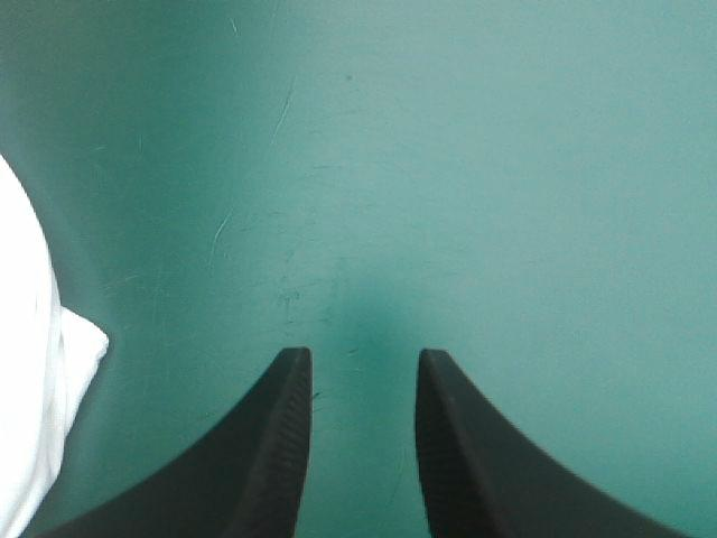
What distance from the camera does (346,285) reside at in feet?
1.02

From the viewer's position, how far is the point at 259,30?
1.069 feet

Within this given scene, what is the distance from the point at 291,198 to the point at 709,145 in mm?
237

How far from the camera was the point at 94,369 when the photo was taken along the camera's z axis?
0.31m

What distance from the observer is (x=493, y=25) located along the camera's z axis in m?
0.32

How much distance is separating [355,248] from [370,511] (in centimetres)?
14.2

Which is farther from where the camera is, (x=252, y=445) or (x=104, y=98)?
(x=104, y=98)

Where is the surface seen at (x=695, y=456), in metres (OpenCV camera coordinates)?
(0.180, 0.114, 0.298)

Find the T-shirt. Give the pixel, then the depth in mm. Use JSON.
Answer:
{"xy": [27, 381], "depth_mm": 304}

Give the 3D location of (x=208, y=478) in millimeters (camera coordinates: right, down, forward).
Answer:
(-19, 30, 72)

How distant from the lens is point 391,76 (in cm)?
32.2

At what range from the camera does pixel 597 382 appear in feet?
0.99

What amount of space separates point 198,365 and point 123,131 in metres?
0.14

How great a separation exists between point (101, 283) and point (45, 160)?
79mm

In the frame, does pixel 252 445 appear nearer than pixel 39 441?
Yes

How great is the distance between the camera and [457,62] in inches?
12.66

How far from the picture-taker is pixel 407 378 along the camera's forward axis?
30.5 centimetres

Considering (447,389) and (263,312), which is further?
(263,312)
